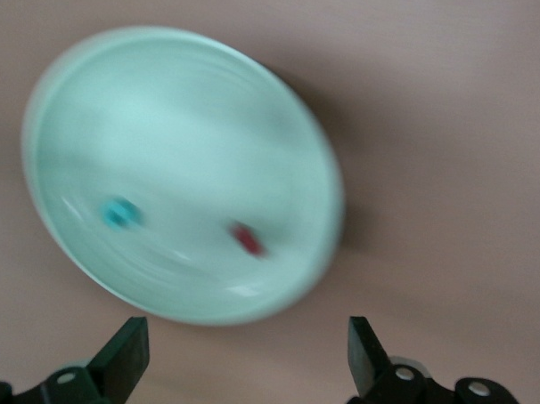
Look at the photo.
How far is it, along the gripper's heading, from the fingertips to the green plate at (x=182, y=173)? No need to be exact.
Around 8 cm to go.
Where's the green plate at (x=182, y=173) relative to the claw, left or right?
Easy: left.
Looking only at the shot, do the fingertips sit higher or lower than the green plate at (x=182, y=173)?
The fingertips are lower in the shot.
